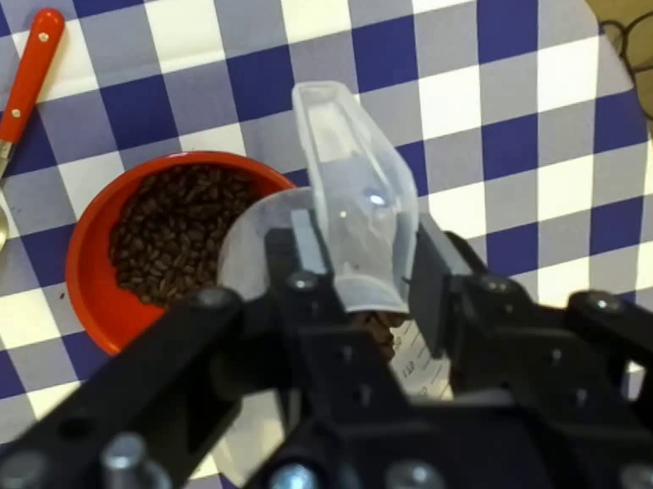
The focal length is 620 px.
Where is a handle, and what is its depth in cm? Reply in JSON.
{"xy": [46, 30], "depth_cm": 37.3}
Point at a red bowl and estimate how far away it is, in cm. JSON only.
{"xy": [113, 316], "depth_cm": 42.4}
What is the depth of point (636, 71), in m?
1.28
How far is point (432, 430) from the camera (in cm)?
8.4
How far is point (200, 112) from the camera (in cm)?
41.2
